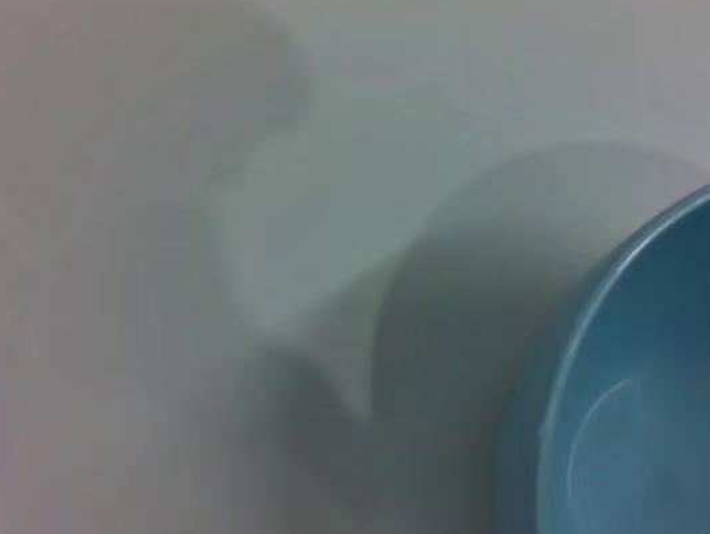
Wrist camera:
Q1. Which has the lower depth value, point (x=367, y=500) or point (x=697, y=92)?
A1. point (x=367, y=500)

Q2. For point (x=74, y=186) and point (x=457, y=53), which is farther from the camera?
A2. point (x=457, y=53)

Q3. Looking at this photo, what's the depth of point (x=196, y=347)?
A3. 19.9 centimetres

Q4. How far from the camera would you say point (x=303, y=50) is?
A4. 21.7 centimetres

